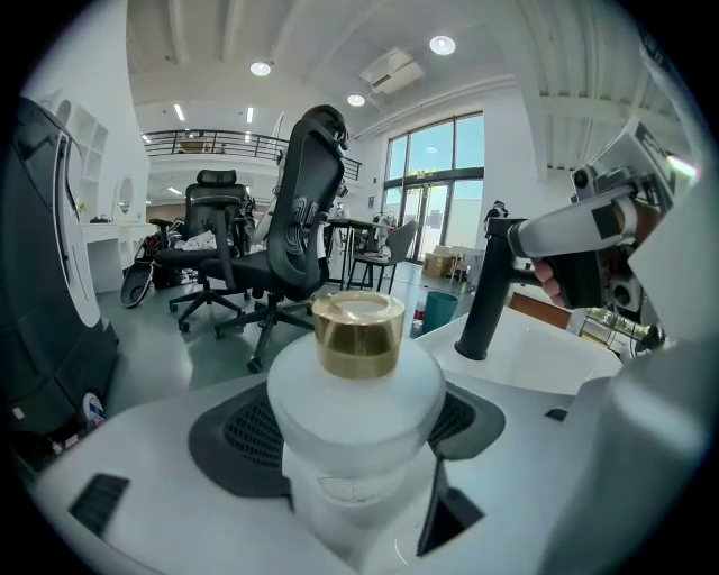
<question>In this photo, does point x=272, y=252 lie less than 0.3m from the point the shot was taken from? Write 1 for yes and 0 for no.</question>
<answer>0</answer>
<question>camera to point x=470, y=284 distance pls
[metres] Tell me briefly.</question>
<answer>3.11m from the camera.</answer>
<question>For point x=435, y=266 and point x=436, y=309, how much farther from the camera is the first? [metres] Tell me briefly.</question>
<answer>By about 2.36m.</answer>
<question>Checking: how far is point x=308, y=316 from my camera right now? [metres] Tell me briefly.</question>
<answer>Roughly 1.20m from the viewpoint.</answer>
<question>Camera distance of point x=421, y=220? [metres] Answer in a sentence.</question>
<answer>Point x=421, y=220 sits about 4.36m away.</answer>
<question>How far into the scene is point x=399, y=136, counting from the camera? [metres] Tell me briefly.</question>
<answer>Close to 4.20m.</answer>
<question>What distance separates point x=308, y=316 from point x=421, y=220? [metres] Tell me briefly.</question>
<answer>Looks like 4.37m.</answer>
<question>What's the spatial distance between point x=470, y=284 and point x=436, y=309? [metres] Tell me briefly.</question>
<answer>About 2.76m, straight-line.</answer>
